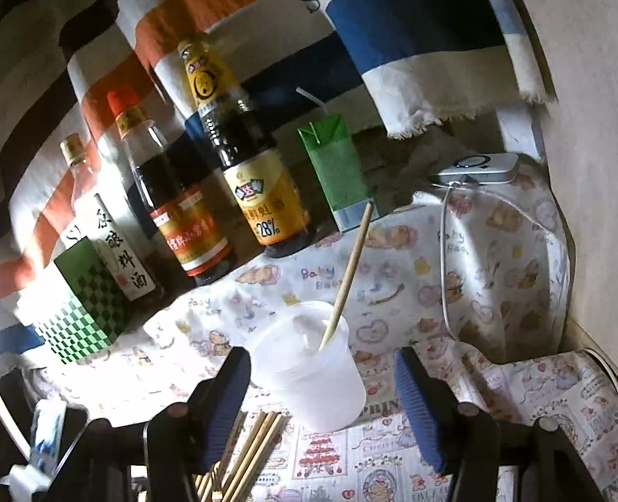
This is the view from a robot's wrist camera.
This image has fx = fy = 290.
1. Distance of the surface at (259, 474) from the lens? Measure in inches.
8.9 inches
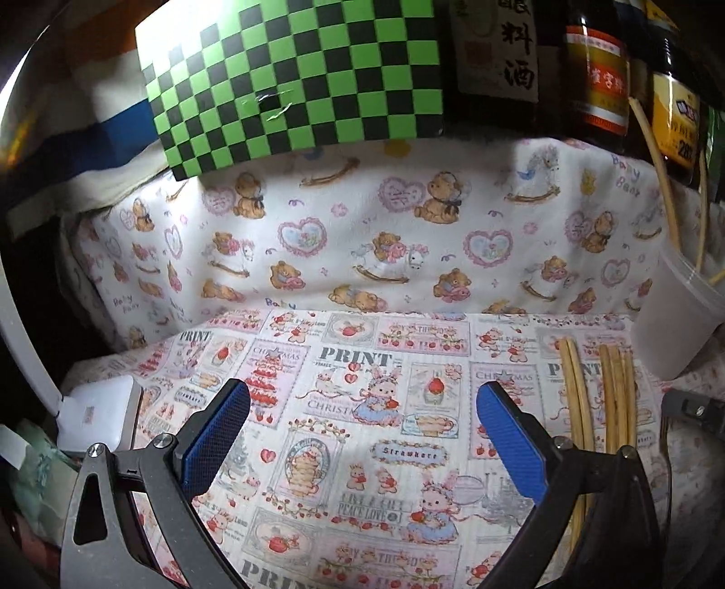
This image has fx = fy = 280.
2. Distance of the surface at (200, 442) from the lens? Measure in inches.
2.6 inches
